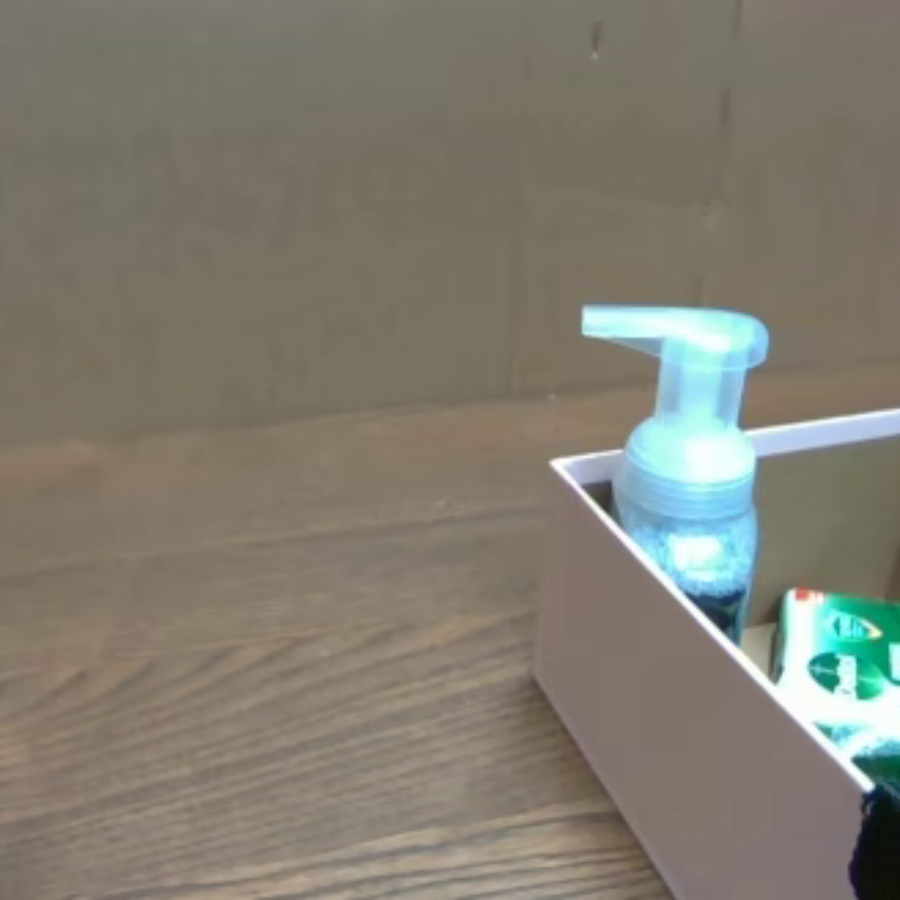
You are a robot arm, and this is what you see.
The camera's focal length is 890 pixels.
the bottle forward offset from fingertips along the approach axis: 18.1 centimetres
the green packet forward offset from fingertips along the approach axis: 22.1 centimetres
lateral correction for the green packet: Right
